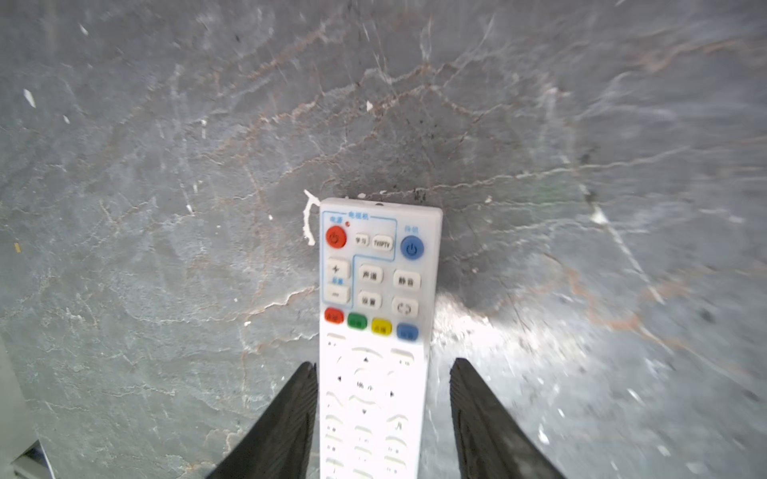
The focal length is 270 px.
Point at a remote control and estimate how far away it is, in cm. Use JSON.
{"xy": [379, 250], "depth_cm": 10.3}
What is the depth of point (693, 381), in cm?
9.7
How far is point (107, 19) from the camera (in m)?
0.14
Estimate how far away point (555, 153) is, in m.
0.09
